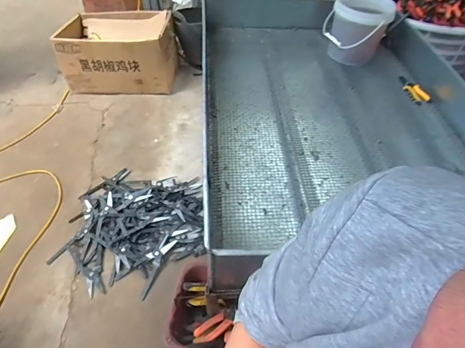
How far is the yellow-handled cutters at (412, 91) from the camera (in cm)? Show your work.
Edges: (399, 76), (426, 103)
Actual size ≈ 14.0 cm
Apparent size = √((426 − 399)² + (103 − 76)²) = 38 px
Focal length ≈ 340 px
Depth = focal length × actual size / apparent size = 340 × 14.0 / 38 = 125.3 cm
